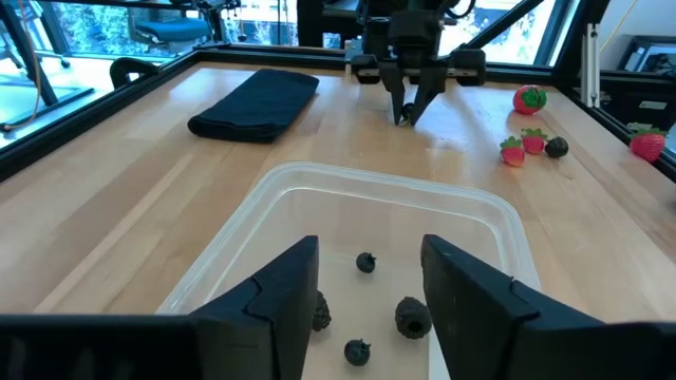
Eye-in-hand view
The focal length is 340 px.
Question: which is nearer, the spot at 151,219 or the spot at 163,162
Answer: The spot at 151,219 is in front.

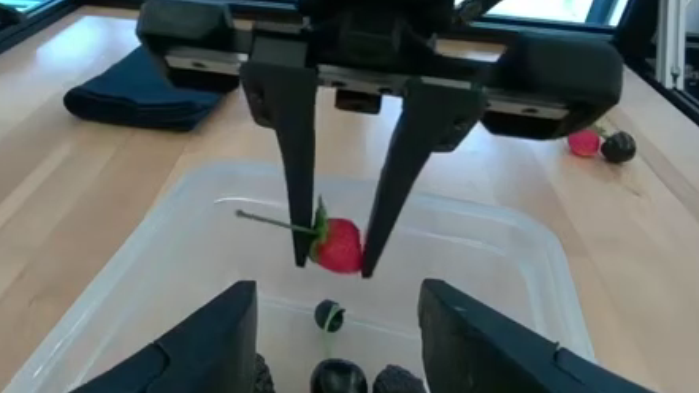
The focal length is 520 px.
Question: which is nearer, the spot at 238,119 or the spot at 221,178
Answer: The spot at 221,178 is in front.

